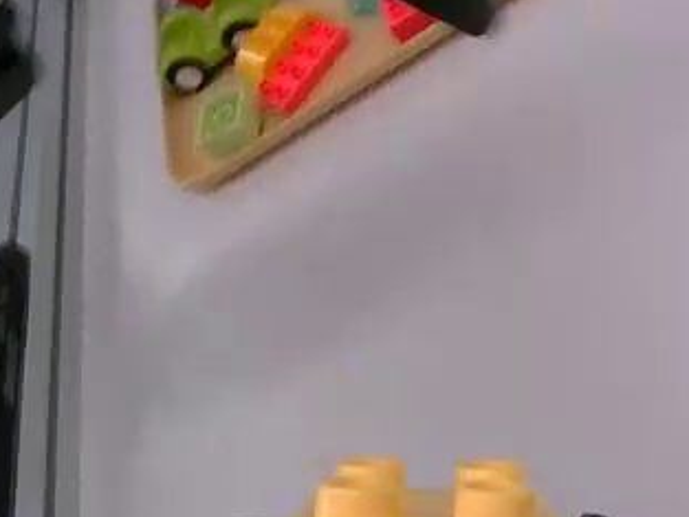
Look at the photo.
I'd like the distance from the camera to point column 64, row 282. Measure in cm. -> 55.0 centimetres
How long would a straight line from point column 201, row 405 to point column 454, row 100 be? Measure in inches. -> 8.1 inches
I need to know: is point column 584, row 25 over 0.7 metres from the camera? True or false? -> false
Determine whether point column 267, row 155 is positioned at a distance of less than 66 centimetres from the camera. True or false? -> true
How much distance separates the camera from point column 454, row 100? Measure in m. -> 0.458 metres
